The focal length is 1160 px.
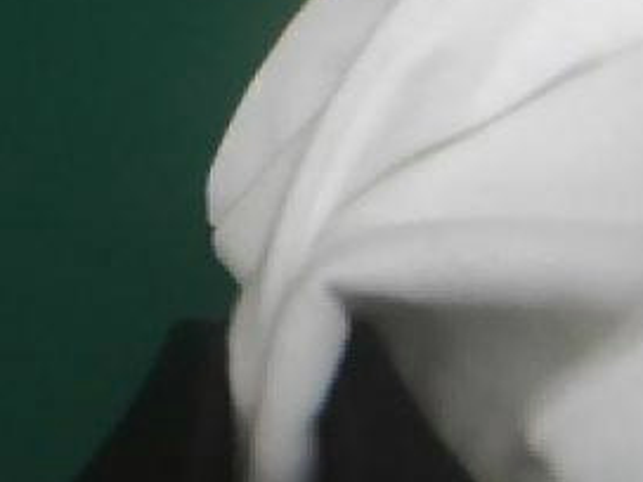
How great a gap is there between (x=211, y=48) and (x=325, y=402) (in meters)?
0.147

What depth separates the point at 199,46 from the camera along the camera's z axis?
0.783 feet

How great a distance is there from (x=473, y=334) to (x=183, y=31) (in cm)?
14.7

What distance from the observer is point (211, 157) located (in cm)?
23.5

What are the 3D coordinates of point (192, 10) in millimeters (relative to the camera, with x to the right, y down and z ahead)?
(-27, -48, 241)

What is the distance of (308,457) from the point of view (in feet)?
0.334

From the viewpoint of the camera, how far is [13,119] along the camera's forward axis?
267 mm

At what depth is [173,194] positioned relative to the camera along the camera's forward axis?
0.240m

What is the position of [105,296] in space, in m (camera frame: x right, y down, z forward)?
(-0.046, 0.012, 0.249)

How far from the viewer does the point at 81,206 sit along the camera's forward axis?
254 mm

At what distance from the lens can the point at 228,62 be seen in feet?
0.770

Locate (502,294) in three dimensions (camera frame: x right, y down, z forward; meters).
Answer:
(0.016, 0.005, 0.107)

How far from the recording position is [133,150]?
0.247m

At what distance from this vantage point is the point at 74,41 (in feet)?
0.848

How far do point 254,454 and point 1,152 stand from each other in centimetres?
18.5

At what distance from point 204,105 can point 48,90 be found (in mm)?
46
